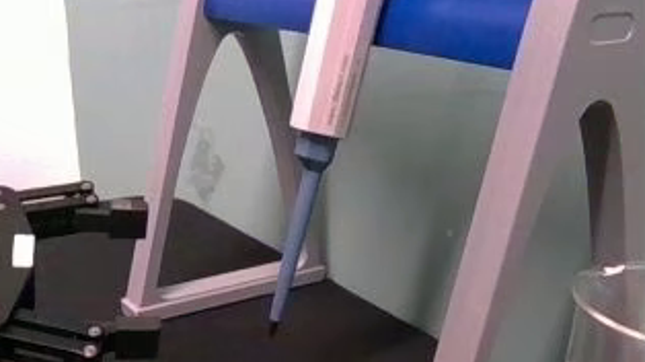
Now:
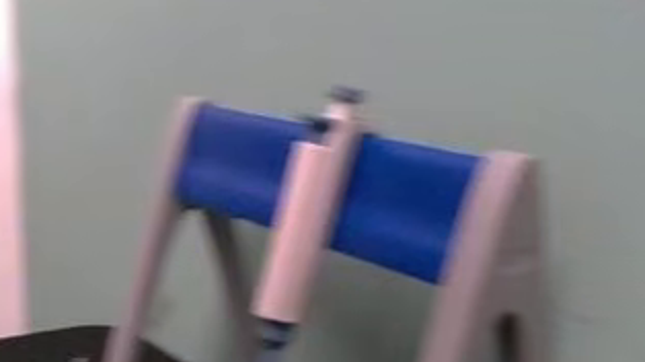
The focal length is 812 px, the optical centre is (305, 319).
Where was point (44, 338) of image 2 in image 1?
hidden
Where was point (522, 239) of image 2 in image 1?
[622, 0]
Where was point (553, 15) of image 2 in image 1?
out of view
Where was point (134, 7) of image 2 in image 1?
out of view
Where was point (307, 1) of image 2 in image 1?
out of view
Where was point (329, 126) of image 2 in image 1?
out of view
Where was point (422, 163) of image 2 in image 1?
out of view
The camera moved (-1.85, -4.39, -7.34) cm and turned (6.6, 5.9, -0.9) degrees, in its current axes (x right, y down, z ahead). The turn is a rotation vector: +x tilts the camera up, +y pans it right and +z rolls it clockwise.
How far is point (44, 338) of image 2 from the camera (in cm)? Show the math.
Match in image 1: hidden, so can't triangulate
Estimated depth ≈ 85.4 cm
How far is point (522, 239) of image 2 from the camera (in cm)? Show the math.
Match in image 1: (622, 0)
Lens distortion: small
Corrected for the turn = (622, 0) rotated by (-6.6, -5.9, 0.9) degrees = (523, 116)
Disparity in y = 116 − 239 = -123 px
Pixels from centre = 116 − 319 = -203 px
Depth = (focal length × move down − pixels from centre × move ahead) ÷ disparity = (812 × (-4.39) − (-203) × (-7.34)) ÷ (-123) = (-3564.68 − 1490.02) ÷ (-123) = -5054.7 ÷ (-123) = 41.1 cm
